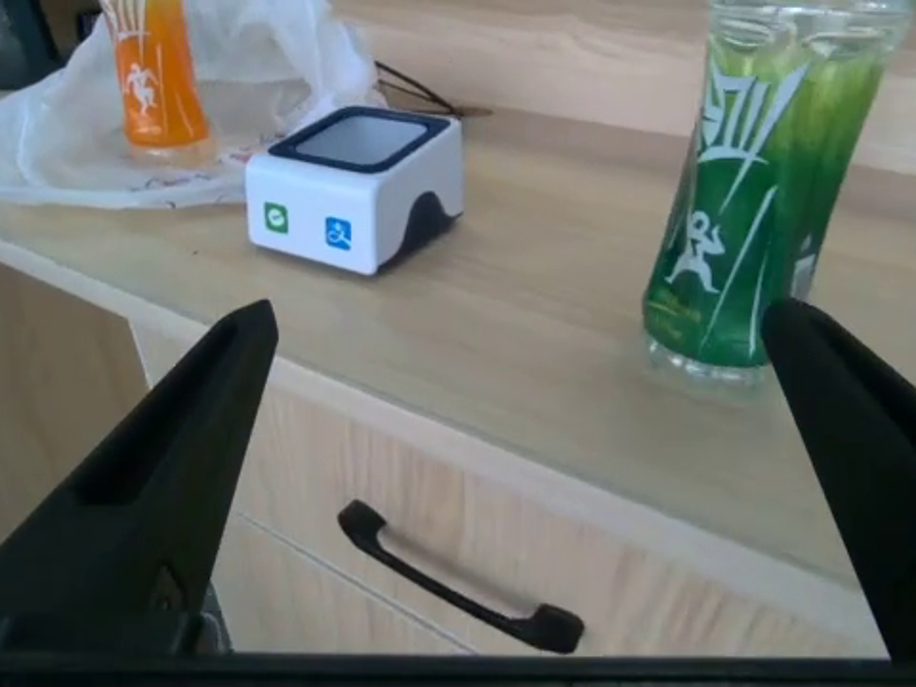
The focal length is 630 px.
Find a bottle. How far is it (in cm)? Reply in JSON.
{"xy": [168, 136], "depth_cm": 52.3}
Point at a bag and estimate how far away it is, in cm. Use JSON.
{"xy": [283, 65], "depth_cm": 63.6}
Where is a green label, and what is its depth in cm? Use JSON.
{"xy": [275, 210], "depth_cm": 37.8}
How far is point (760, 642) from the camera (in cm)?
23.6
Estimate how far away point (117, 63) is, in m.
0.501
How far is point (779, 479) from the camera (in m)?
0.246
